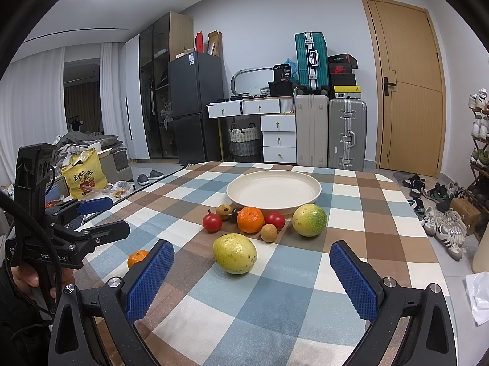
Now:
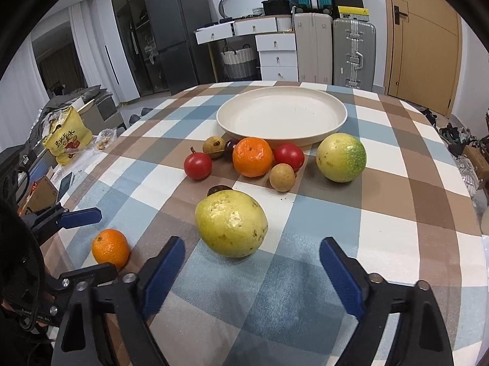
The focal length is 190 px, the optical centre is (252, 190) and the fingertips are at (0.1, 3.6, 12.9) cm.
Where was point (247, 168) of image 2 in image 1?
[246, 226]
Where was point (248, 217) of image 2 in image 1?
[246, 246]
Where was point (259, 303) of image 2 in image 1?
[248, 303]
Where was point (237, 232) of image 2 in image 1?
[239, 254]
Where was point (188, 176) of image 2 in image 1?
[204, 228]
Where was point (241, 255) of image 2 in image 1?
[239, 272]
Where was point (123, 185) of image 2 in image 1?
[149, 228]
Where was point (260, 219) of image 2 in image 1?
[252, 249]
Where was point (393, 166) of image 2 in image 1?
[354, 225]
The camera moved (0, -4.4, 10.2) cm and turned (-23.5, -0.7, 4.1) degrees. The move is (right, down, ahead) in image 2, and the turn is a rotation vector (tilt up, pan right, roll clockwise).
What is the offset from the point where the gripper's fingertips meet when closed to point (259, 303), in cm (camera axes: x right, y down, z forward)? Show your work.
Same point in image 1: (248, 303)
Lens distortion: significant, but it mostly cancels in the depth
Corrected for the turn = (248, 303) rotated by (23.5, 0.7, -4.1) degrees = (255, 214)
Parallax in y = 214 − 303 = -89 px
Pixels from centre = 214 − 190 = 24 px
Depth = (focal length × move down − pixels from centre × move ahead) / parallax = (190 × (-4.4) − 24 × 10.2) / (-89) = (-836 − 244.8) / (-89) = -1080.8 / (-89) = 12.1 cm
Right of the camera ≈ 0.6 cm
Down from the camera ≈ 8.3 cm
From the fingertips = (right, down, depth) − fingertips = (0.6, 8.3, 12.1) − (0.1, 3.6, 12.9) = (0.5, 4.7, -0.8) cm
Between the fingers? no
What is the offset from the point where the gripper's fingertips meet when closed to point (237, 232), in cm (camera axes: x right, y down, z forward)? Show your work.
Same point in image 1: (239, 254)
Lens distortion: too large to triangulate
Depth ≈ 12.6 cm
Right of the camera = (x − centre x) × depth / focal length = (237 − 252) × 12.6 / 190 = -1.0 cm
Down from the camera = (y − centre y) × depth / focal length = (232 − 190) × 12.6 / 190 = 2.8 cm
From the fingertips = (right, down, depth) − fingertips = (-1.0, 2.8, 12.6) − (0.1, 3.6, 12.9) = (-1.1, -0.8, -0.3) cm
Between the fingers? yes
